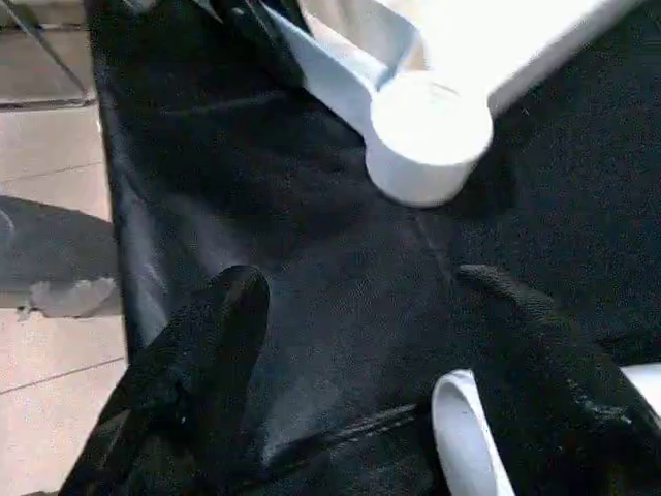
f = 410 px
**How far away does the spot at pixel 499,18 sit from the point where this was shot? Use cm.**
Approximately 28.3 centimeters.

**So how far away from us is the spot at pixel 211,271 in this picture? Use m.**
Approximately 0.187 meters.

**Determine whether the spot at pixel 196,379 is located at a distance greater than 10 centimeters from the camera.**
No.

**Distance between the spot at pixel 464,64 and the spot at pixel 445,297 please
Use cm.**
Approximately 15.6 centimeters.

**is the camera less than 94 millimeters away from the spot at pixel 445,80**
No.

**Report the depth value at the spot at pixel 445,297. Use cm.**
Approximately 19.3 centimeters.

